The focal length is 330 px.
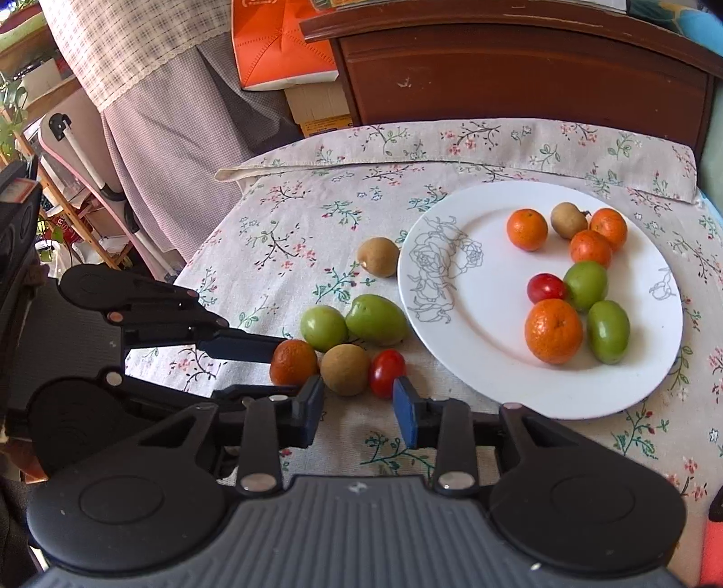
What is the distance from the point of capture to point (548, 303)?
0.16 m

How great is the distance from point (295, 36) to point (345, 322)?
0.43 m

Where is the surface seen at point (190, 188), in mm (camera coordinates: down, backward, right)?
(-208, -530, -298)

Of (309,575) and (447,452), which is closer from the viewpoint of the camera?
(309,575)

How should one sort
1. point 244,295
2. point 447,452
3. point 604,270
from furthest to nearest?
point 244,295
point 604,270
point 447,452

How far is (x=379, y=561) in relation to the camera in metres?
0.04

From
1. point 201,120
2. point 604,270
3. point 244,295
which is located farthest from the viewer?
point 201,120

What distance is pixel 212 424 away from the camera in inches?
3.03

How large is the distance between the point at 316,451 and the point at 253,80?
0.51 m

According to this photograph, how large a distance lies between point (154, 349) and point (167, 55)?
0.45m

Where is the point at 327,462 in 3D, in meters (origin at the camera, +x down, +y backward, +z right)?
(0.084, -0.165, -0.015)

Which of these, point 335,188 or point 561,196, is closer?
point 561,196

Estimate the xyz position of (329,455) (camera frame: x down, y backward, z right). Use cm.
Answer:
(8.0, -16.7, -1.4)

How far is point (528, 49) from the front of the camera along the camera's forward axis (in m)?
0.23

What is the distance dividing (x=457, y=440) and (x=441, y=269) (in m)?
0.16

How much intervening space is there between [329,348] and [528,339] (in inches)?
4.38

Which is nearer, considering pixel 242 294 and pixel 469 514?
pixel 469 514

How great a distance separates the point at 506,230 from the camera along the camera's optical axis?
221 millimetres

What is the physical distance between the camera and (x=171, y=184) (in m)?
0.52

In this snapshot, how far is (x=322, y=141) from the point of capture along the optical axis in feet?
1.20

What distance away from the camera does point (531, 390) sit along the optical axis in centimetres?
15.0

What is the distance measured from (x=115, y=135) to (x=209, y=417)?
0.62 meters

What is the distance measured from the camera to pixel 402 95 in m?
0.32
